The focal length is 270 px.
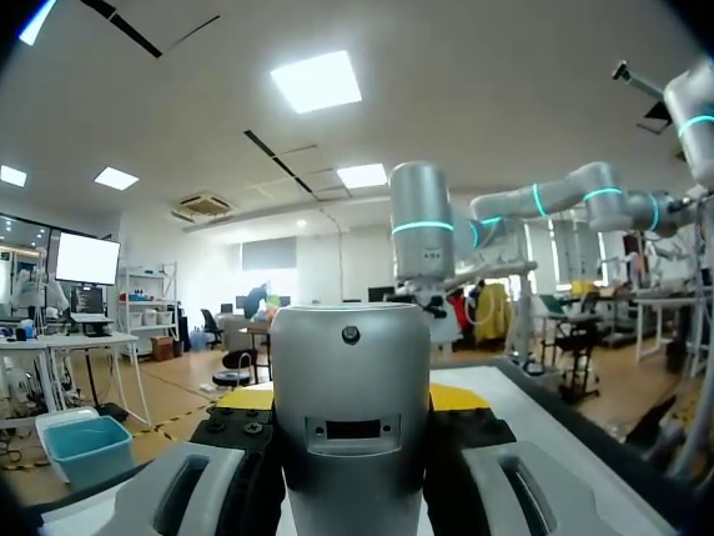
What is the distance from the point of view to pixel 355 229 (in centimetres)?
531.3

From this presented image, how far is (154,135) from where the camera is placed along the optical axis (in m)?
1.820

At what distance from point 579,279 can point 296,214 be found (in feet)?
17.186

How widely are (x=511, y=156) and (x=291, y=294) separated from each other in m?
4.699

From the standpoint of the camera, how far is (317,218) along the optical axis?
15.662 feet

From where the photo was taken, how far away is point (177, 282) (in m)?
4.469

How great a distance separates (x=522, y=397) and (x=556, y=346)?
93.33 inches

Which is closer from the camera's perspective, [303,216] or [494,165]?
[494,165]

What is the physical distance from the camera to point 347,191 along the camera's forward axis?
13.213 feet

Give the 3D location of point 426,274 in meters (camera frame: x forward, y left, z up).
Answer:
(0.367, -0.098, -0.009)

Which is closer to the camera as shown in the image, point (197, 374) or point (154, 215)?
point (197, 374)

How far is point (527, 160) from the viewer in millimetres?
2747

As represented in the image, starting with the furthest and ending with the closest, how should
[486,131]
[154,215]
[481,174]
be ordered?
[154,215], [481,174], [486,131]

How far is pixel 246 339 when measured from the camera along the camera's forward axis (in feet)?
13.589

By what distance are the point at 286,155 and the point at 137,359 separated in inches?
155.19

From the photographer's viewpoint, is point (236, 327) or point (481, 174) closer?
point (481, 174)

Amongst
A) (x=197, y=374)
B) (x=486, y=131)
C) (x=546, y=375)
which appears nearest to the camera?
(x=546, y=375)

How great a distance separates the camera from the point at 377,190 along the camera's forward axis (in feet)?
13.143

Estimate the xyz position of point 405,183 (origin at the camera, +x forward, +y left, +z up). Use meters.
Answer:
(0.389, -0.074, 0.131)

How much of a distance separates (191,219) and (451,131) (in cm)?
454.9

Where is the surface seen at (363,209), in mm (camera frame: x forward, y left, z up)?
(4455, -117, 1005)

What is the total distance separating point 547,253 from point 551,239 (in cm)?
30.1

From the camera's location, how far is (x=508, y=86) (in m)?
1.579
